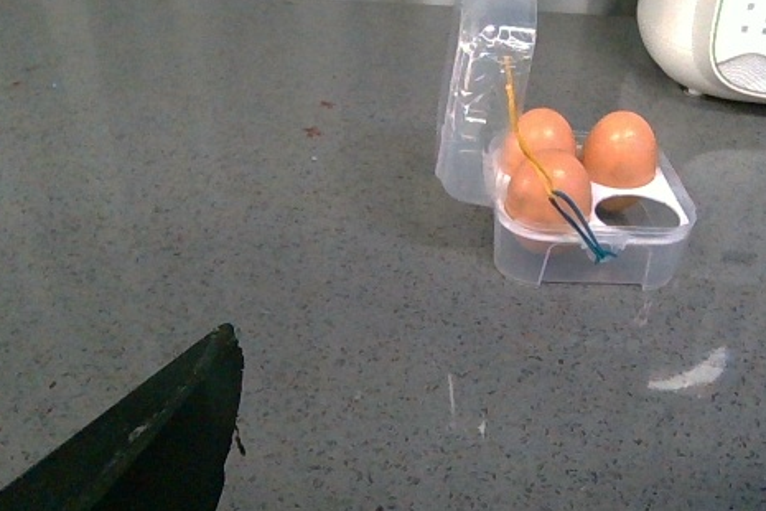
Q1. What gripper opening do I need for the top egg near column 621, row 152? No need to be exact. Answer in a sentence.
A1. It measures about 0.04 m.

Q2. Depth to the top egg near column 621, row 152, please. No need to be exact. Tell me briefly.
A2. Somewhere near 0.35 m.

